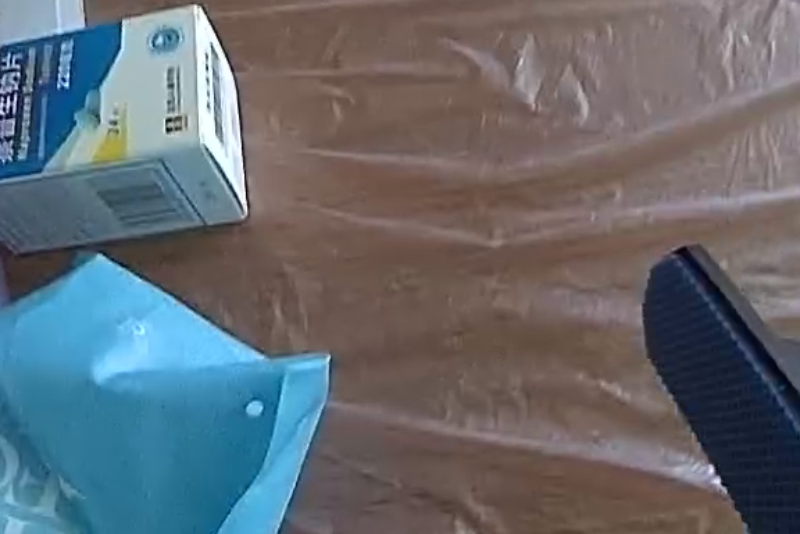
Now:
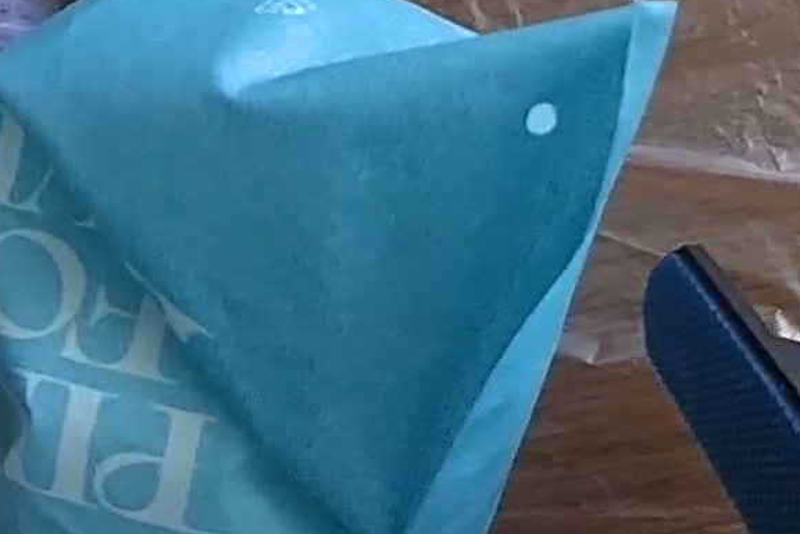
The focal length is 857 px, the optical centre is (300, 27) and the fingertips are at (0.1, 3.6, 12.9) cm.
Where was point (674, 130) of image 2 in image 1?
[394, 397]
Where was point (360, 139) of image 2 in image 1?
[159, 411]
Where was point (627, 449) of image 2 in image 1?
out of view
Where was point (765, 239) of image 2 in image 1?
[452, 473]
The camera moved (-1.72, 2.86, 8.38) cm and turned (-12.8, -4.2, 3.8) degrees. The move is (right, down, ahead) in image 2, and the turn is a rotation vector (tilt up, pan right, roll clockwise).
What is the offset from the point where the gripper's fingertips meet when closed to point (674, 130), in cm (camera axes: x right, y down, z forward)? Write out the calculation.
In image 1: (394, 397)
Lens distortion: too large to triangulate
Depth ~ 13.1 cm
Right of the camera ~ 6.2 cm
Down from the camera ~ 1.7 cm
From the fingertips = (right, down, depth) - fingertips = (6.2, 1.7, 13.1) - (0.1, 3.6, 12.9) = (6.1, -1.9, 0.2) cm
If I closed now, would that point be between the fingertips? no
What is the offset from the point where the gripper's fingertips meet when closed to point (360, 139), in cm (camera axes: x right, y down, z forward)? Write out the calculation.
In image 1: (159, 411)
Lens distortion: too large to triangulate
Depth ~ 8.1 cm
Right of the camera = (x - centre x) * depth / focal length = (360 - 300) * 8.1 / 857 = 0.6 cm
Down from the camera = (y - centre y) * depth / focal length = (139 - 27) * 8.1 / 857 = 1.1 cm
From the fingertips = (right, down, depth) - fingertips = (0.6, 1.1, 8.1) - (0.1, 3.6, 12.9) = (0.5, -2.5, -4.8) cm
If I closed now, would that point be between the fingertips? no
